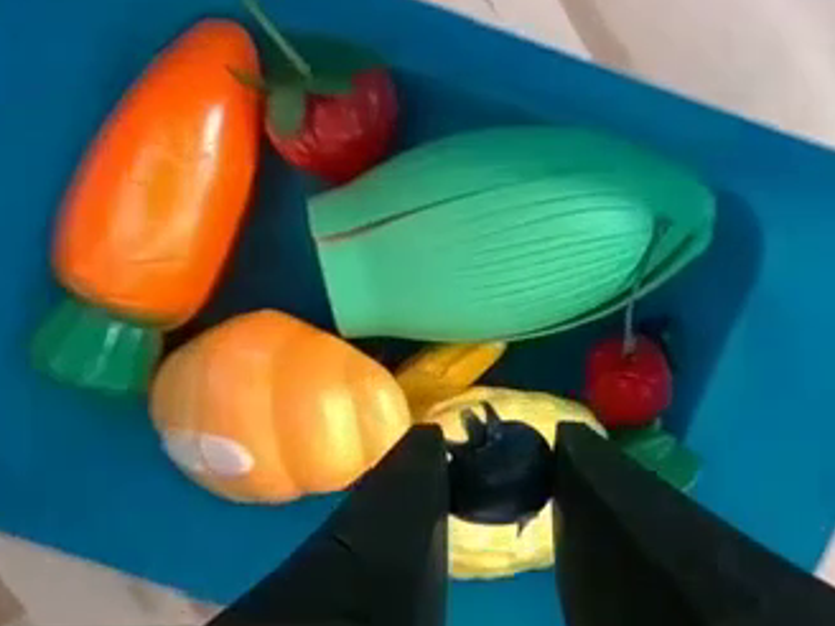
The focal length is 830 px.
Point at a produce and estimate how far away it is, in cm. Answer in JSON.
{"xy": [362, 278], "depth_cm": 17.8}
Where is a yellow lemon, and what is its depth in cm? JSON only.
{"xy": [495, 550], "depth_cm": 18.3}
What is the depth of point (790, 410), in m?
0.185
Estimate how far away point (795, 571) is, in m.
0.067
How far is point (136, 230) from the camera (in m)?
0.186
